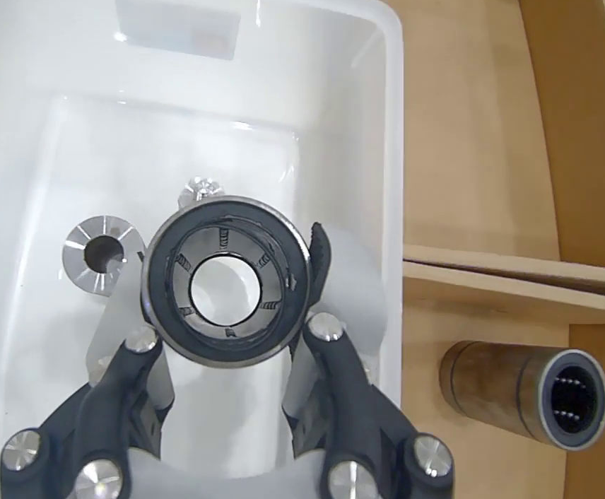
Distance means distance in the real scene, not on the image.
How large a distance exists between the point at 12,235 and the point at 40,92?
94mm

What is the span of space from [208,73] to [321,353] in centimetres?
17.6

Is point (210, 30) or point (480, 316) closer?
point (210, 30)

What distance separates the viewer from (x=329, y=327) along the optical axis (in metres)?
0.09

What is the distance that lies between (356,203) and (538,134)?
0.24 metres

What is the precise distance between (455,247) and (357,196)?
0.14 m

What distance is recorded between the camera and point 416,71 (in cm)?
29.0

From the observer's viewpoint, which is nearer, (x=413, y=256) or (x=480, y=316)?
(x=413, y=256)

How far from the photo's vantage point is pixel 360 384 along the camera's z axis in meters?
0.08

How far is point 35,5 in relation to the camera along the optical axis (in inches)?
5.43

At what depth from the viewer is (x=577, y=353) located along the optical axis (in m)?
0.19

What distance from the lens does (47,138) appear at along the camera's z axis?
19.0cm

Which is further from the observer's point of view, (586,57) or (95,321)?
(586,57)

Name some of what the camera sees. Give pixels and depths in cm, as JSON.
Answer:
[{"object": "black linear bearing", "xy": [227, 348], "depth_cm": 10.3}]

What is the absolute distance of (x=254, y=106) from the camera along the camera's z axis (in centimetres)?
21.9

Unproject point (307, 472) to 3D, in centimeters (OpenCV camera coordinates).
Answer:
(0.1, 4.1, 6.1)

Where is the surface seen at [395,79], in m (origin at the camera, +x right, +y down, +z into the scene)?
(0.040, -0.074, 0.156)

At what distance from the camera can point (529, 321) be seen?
0.913ft
